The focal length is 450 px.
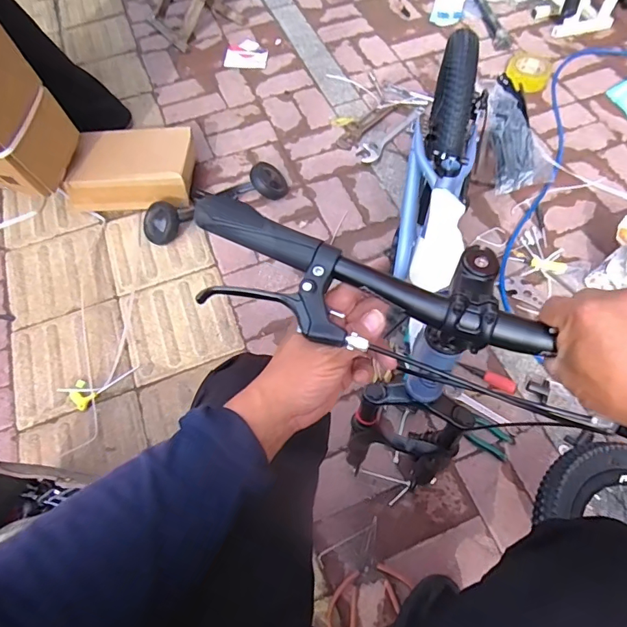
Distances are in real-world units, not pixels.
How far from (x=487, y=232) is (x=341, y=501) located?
0.75 m

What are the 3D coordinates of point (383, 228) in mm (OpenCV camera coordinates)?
(184, -225, 1181)

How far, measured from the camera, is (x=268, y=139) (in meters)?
1.38

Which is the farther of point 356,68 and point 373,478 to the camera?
point 356,68

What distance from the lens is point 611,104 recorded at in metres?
1.38

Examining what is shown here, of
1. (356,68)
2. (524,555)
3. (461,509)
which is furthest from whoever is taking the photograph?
(356,68)

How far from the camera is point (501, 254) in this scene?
3.719 ft

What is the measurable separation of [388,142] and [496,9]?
2.921ft

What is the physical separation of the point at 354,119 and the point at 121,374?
3.298 ft

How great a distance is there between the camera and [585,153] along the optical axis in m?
1.29

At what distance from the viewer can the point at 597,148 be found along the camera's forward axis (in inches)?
51.00

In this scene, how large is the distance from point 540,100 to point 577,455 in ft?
3.72

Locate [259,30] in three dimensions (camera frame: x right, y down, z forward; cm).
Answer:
(-20.1, -106.1, 167.9)

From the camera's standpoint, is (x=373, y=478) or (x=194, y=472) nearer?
(x=194, y=472)

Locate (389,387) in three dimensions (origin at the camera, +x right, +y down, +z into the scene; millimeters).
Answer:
(105, 103, 621)

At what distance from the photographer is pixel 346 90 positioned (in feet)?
4.81

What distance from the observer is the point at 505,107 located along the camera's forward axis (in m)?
1.31

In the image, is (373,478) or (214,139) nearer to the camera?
(373,478)

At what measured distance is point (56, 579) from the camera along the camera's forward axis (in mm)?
286

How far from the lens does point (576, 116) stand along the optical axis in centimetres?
136.4

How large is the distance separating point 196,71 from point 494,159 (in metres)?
1.05

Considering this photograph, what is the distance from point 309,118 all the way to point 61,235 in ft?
2.65

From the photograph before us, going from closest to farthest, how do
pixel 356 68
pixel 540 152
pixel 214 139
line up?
pixel 540 152, pixel 214 139, pixel 356 68
